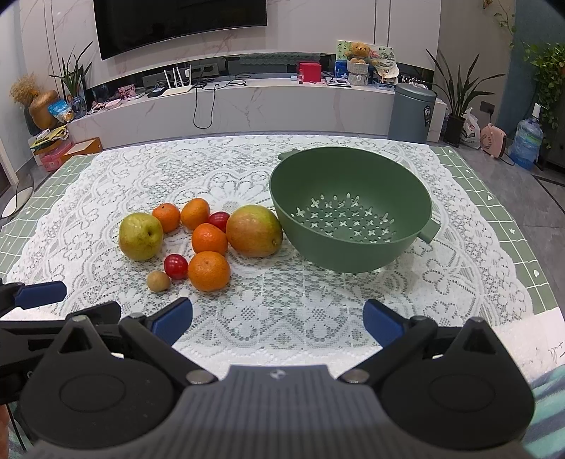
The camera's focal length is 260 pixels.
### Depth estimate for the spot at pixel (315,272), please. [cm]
The depth is 31.5 cm.

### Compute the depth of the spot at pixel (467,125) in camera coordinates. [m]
Around 1.458 m.

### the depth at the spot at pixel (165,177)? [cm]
It's about 48.1 cm away.

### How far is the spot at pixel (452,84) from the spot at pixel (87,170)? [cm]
Straight line: 206.4 cm.

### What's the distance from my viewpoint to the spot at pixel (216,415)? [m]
0.042 m.

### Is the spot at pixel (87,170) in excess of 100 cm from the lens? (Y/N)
N

